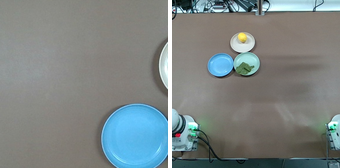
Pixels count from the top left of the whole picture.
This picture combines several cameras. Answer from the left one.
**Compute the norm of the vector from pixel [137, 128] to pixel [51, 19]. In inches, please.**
About 15.5 inches

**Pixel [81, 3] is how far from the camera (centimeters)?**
About 64.0 centimeters

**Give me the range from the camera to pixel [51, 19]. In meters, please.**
About 0.644 meters

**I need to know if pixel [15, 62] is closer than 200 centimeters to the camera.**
Yep

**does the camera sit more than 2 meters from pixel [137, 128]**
Nope

